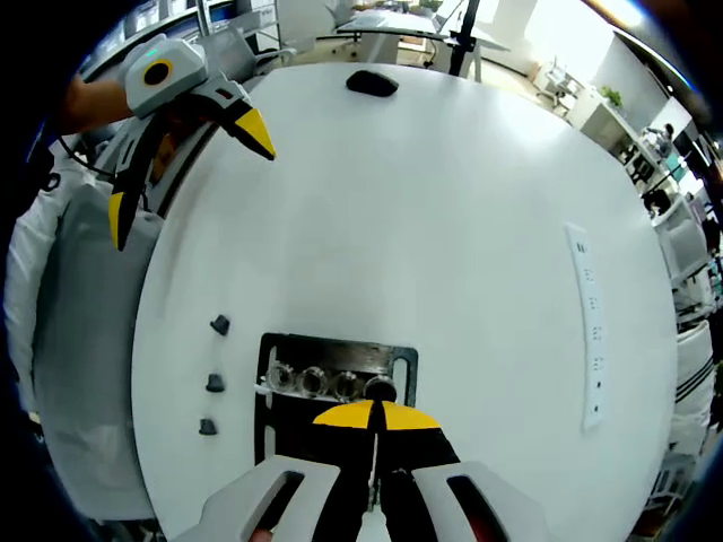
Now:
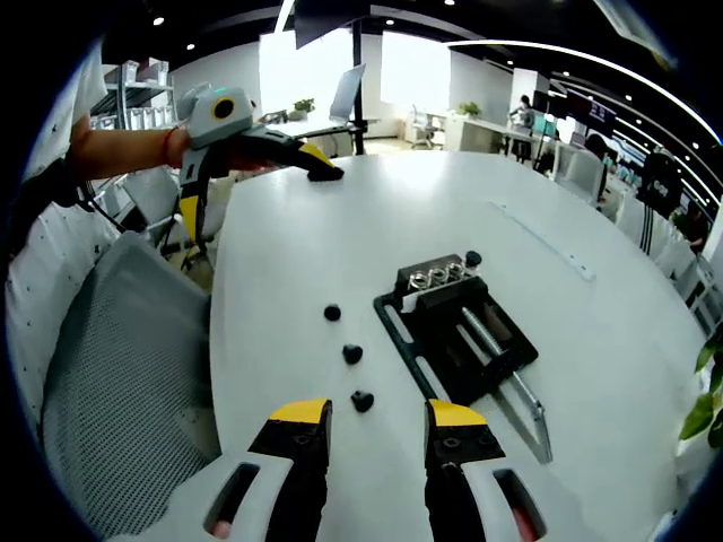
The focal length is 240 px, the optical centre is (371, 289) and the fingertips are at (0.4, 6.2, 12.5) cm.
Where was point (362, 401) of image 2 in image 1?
[206, 427]
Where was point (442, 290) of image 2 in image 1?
[300, 400]
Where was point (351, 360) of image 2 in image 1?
[213, 390]
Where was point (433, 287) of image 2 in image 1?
[295, 391]
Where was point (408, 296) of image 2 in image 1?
[264, 385]
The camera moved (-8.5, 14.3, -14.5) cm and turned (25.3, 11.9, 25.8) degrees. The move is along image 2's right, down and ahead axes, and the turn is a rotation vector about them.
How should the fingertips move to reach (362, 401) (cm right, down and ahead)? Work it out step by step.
In image 1: (206, 427)
Lens distortion: too large to triangulate
Depth by eye ≈ 18.4 cm
Right of the camera ≈ -0.7 cm
Down from the camera ≈ 9.3 cm
Offset = (right, down, depth) - fingertips = (-0.7, 9.3, 18.4) - (0.4, 6.2, 12.5) = (-1.1, 3.1, 5.9) cm
Between the fingers? no
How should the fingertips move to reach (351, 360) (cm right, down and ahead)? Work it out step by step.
In image 1: (213, 390)
Lens distortion: too large to triangulate
Depth by eye ≈ 21.7 cm
Right of the camera ≈ -1.8 cm
Down from the camera ≈ 6.7 cm
Offset = (right, down, depth) - fingertips = (-1.8, 6.7, 21.7) - (0.4, 6.2, 12.5) = (-2.2, 0.5, 9.2) cm
Between the fingers? no
